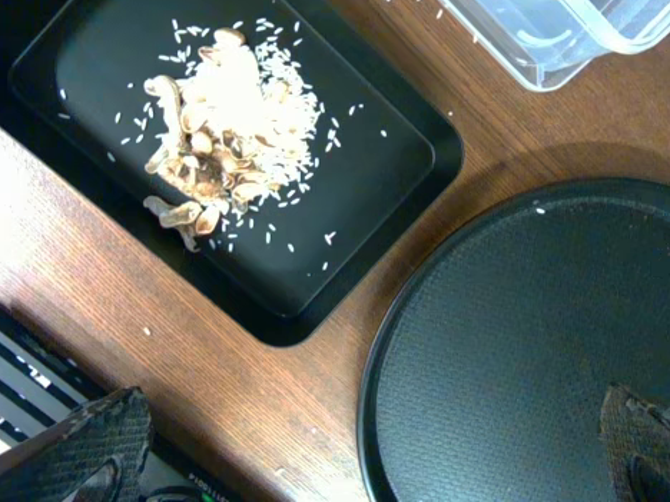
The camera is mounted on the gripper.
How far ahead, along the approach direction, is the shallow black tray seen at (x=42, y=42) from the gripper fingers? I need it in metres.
The shallow black tray seen at (x=42, y=42): 0.259 metres.
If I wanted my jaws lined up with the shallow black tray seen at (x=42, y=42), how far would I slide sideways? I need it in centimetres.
Roughly 22.1 centimetres left for the shallow black tray seen at (x=42, y=42).
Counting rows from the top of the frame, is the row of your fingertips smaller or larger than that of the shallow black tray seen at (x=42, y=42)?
The row number is larger for the fingertips.
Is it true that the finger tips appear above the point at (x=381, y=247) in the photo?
No.
